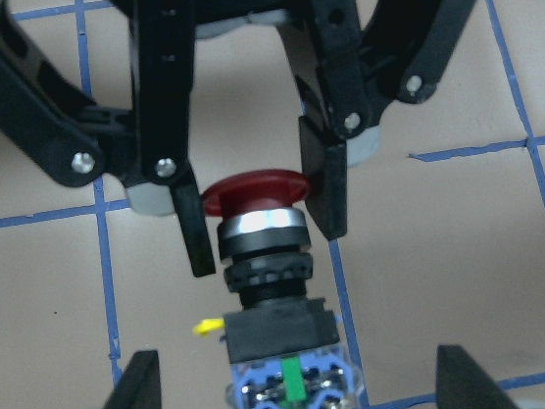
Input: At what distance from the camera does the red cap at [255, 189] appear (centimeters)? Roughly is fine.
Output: 14 cm
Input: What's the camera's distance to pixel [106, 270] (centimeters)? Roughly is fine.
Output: 47 cm
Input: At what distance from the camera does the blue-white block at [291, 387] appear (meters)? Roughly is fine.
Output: 0.13 m
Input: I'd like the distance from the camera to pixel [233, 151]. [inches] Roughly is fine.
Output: 20 in
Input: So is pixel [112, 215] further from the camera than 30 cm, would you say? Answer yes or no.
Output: yes
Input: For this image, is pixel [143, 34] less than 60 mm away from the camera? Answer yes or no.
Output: no
